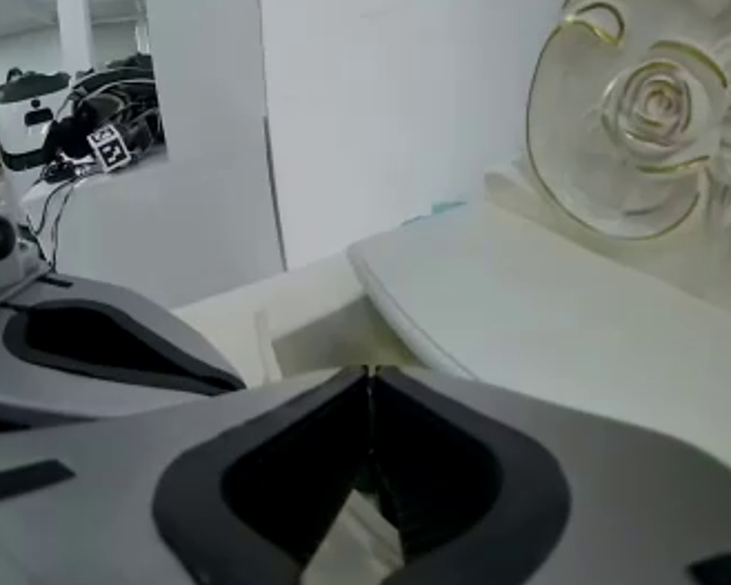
pixel <229, 248> or pixel <396, 256> in front	pixel <396, 256>
viewer distance to the small drawer at pixel <298, 341> (mm)	188
pixel <212, 81> depth estimate (mm)	618
camera range to pixel <612, 179> (mm)	157
farther object (pixel <207, 87> | pixel <92, 303>)	pixel <207, 87>
sensor-to-pixel <298, 123> distance (mm)	585
d(the small drawer at pixel <298, 341>, pixel <298, 123>) (mm)	537
Euclidean pixel <612, 179>–pixel <92, 303> (mm)	265
